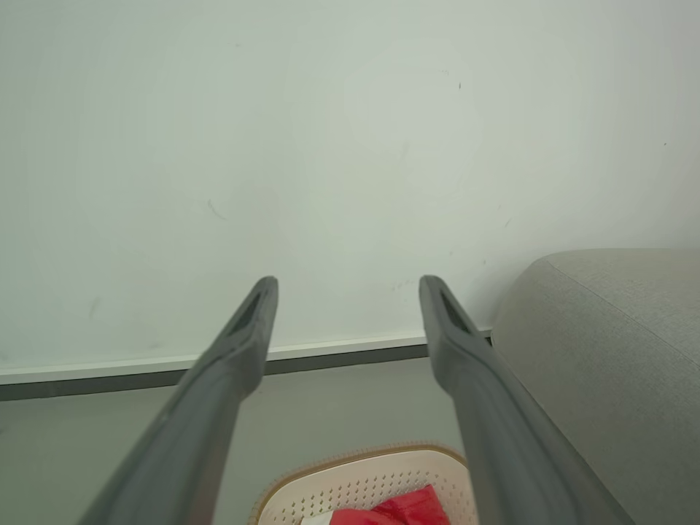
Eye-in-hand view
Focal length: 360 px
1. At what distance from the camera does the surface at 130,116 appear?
47.7 cm
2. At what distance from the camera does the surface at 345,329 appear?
74.0 cm
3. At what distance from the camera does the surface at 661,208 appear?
85.2 cm
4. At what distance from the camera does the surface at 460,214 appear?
70.0 cm
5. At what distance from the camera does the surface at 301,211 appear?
60.4 cm
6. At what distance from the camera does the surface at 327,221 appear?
62.5 cm
